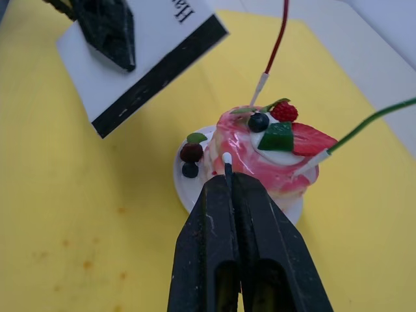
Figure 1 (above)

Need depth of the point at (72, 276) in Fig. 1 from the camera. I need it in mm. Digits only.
166

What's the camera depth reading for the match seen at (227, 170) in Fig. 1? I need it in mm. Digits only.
99

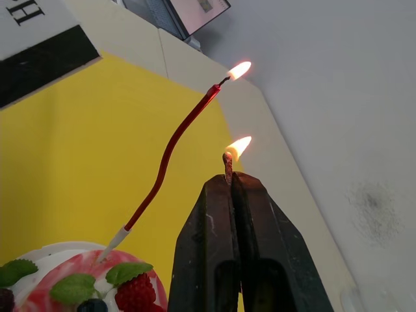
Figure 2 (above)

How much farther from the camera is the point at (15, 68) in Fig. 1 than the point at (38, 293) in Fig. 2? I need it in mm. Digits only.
127

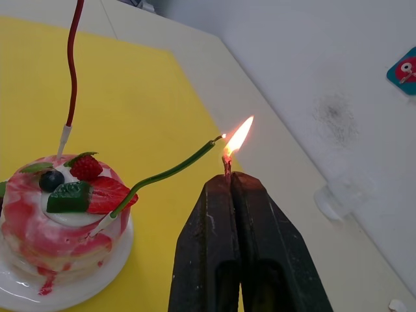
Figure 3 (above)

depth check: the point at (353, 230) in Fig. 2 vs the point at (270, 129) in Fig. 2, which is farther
point at (270, 129) in Fig. 2

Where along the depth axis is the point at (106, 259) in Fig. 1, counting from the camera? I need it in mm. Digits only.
177

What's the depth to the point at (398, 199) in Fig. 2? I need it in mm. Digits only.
506

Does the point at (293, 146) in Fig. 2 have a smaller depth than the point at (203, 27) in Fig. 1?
No.

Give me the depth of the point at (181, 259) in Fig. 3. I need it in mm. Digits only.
61

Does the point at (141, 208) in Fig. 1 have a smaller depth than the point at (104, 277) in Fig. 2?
No.

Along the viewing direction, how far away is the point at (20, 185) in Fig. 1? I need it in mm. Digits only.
187

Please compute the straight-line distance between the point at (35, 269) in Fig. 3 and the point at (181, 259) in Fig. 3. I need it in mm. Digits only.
162

